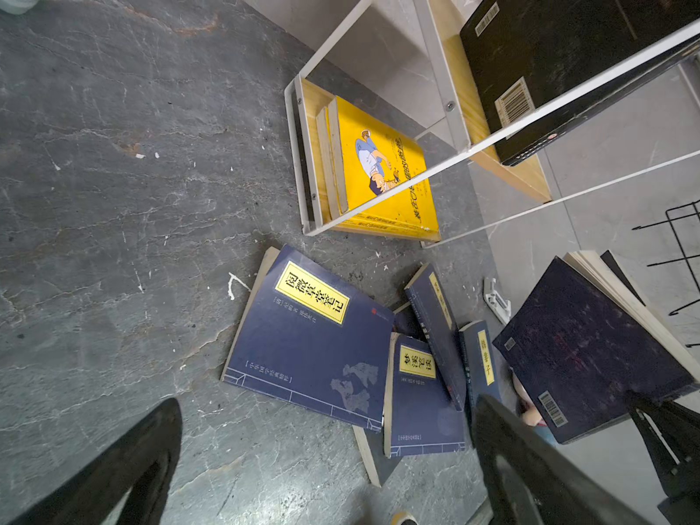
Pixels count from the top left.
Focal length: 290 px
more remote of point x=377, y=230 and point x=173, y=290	Point x=377, y=230
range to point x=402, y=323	44 centimetres
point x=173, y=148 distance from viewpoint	27 centimetres
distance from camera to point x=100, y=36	25 centimetres
